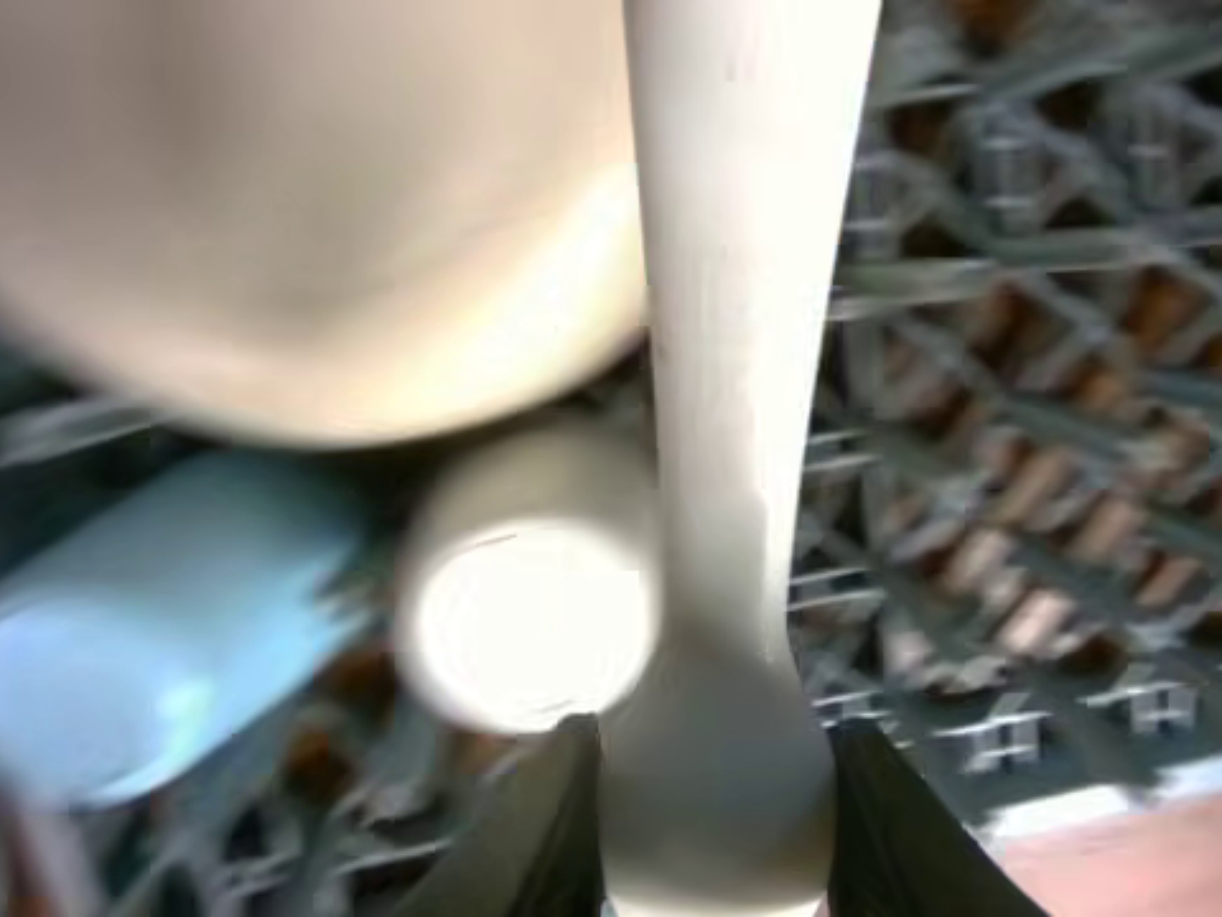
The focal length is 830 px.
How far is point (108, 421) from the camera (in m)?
0.234
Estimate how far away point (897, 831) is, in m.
0.067
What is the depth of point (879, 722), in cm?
31.5
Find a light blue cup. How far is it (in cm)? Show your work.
Position in the image: (164, 625)
Endpoints: (85, 525), (233, 735)
Apparent span = sqrt((233 - 85)**2 + (735 - 525)**2) = 257 px
Real span ~ 6.2 cm
Distance = focal length * real span / apparent span = 830 * 6.2 / 257 = 20.0 cm
